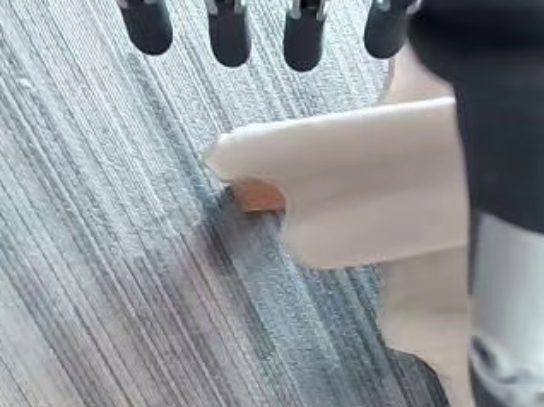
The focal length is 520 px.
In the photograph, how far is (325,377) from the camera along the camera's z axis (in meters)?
0.621

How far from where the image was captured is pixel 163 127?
0.571 metres

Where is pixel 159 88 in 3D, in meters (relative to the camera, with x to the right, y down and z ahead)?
(-0.125, -0.129, 0.573)

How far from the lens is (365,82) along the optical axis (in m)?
0.677

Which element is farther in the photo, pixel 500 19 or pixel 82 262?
pixel 82 262

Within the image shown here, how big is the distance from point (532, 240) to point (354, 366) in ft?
2.006

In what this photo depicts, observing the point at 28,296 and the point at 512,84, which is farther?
the point at 28,296

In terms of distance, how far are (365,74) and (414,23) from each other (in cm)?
64.0

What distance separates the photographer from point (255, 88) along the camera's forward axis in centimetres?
61.7

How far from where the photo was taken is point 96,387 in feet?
1.712

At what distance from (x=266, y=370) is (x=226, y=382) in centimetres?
4.8

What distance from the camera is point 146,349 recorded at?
0.544 meters

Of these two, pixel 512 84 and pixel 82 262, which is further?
pixel 82 262

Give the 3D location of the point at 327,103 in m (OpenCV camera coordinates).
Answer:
(0.070, -0.127, 0.654)

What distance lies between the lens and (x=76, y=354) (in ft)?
1.696

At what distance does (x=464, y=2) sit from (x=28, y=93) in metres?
0.543

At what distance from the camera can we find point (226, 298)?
583mm

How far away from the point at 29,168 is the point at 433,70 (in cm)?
52.1

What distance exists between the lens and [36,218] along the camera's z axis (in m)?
0.513

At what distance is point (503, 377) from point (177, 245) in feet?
1.672

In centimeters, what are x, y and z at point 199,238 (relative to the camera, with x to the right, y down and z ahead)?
(-8.2, 3.9, 57.6)
